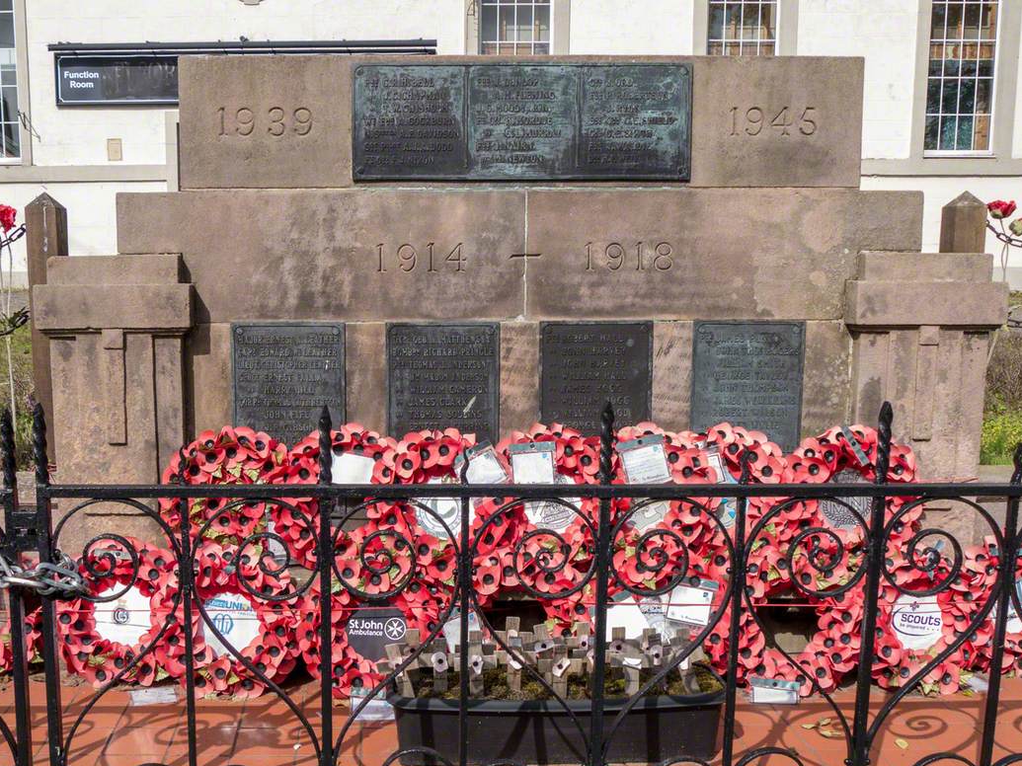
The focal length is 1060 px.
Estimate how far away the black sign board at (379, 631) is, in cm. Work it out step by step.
Edge pixels: (345, 629), (407, 629)
Actual size ≈ 29.0 cm
Size in the image = 407 − 345 = 62 px
Depth = focal length × actual size / size in the image = 1060 × 29.0 / 62 = 495.8 cm
